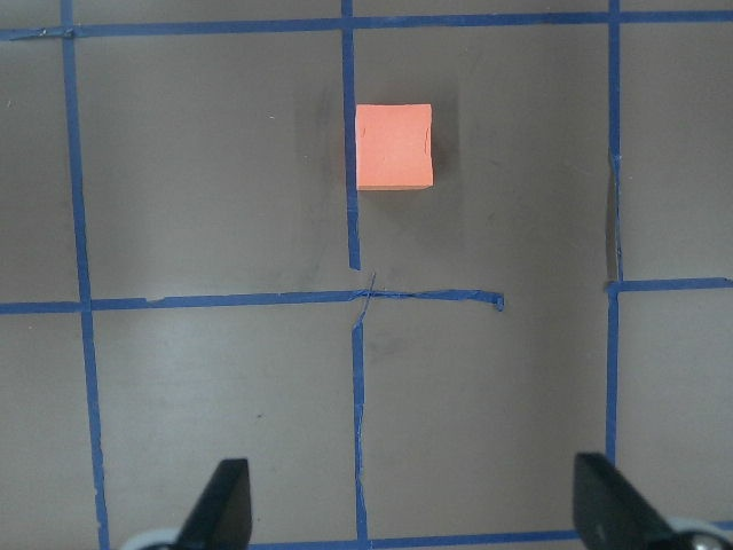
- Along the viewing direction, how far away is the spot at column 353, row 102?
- 47.0 cm
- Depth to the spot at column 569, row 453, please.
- 50.5 cm
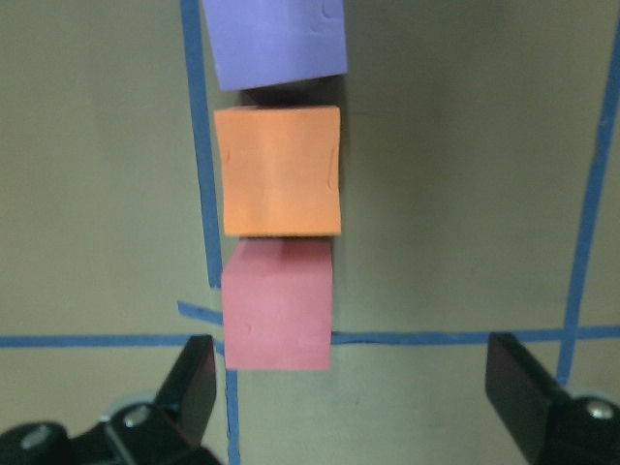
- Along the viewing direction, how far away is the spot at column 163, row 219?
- 28.4 cm
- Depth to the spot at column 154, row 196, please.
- 28.0 cm
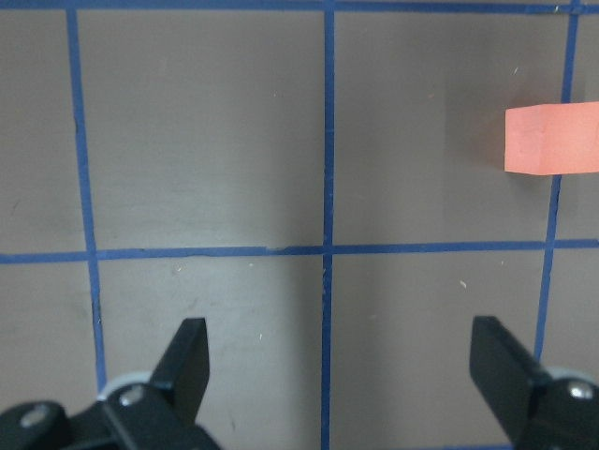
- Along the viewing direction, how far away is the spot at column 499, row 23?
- 42.7 cm
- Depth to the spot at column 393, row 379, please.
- 48.8 cm
